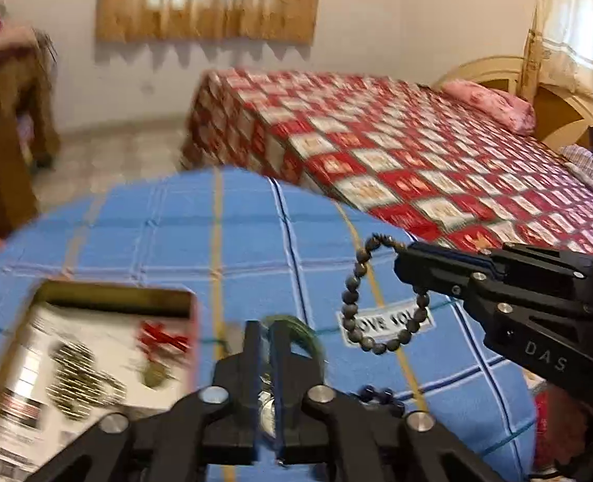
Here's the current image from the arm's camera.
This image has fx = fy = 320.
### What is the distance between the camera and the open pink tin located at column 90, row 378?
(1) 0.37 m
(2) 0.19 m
2

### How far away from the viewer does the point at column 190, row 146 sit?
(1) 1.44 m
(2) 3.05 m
1

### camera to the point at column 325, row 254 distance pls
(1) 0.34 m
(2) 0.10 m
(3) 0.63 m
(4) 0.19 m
1

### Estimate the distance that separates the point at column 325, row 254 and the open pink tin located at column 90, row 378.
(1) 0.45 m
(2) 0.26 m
2

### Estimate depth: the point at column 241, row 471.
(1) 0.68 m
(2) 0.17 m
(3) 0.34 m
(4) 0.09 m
2

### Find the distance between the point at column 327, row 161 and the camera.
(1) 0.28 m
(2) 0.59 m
2

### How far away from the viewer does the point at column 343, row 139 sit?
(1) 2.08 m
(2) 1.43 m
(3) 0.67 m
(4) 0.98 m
3

